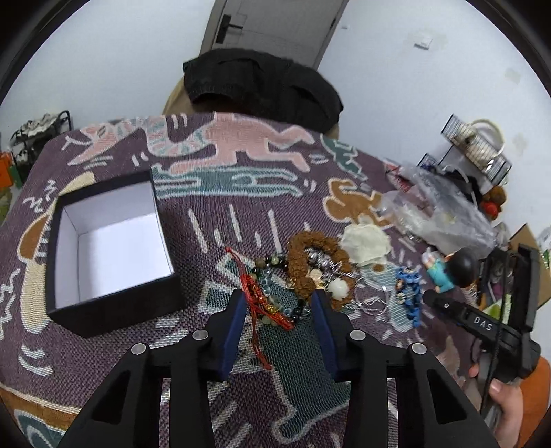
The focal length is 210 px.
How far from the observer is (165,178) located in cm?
24.2

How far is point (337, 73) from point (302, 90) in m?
0.994

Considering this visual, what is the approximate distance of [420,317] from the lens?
226 mm

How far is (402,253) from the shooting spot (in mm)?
297

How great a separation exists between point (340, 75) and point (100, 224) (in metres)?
1.530

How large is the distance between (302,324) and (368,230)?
0.481ft

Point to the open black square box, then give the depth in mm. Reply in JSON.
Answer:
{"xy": [114, 310], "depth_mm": 104}

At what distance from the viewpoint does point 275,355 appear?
15.8cm

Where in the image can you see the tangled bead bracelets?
(276,296)

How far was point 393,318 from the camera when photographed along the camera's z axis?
0.216 meters

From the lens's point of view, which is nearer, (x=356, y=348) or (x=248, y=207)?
(x=356, y=348)

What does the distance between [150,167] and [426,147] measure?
987 mm

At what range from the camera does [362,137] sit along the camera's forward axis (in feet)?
3.375

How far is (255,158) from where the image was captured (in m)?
0.329

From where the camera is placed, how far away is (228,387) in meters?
0.130

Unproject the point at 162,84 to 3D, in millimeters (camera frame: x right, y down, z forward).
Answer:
(-801, -1077, 1017)

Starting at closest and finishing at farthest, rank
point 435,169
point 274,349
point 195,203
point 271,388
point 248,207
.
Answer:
1. point 271,388
2. point 274,349
3. point 195,203
4. point 248,207
5. point 435,169

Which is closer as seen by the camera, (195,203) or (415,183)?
(195,203)

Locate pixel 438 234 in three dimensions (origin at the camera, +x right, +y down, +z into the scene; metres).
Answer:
(0.260, -0.009, 0.269)
